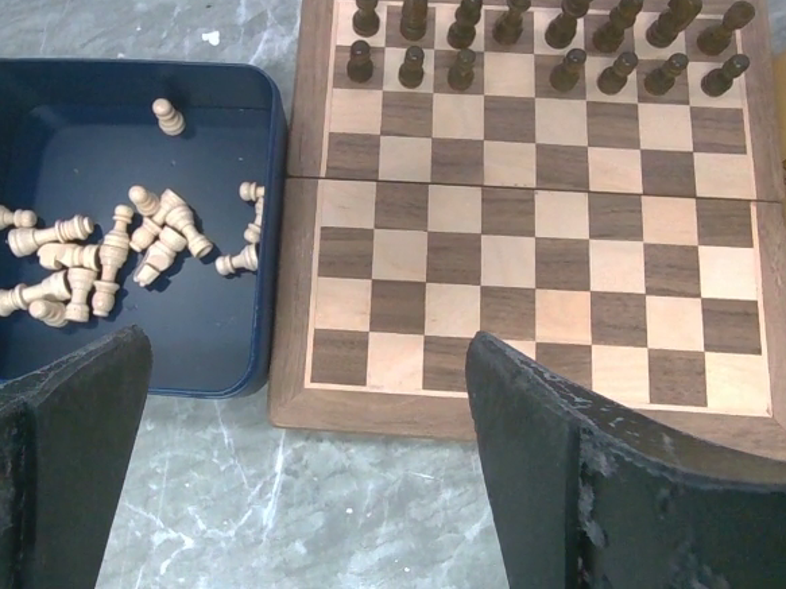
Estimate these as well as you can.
Q1. The blue tray located at (59, 140): left or right of the hand? Tell me briefly.
A1. From what I can see, left.

Q2. How far left/right must the TCP travel to sit in line with the chessboard located at (531, 212)? Tell me briefly.
A2. 12.1 centimeters right, more or less.

Q3. how far to the dark pawn located at (719, 80) from the fingertips
Answer in a sentence.
A3. The gap is 32.4 centimeters.

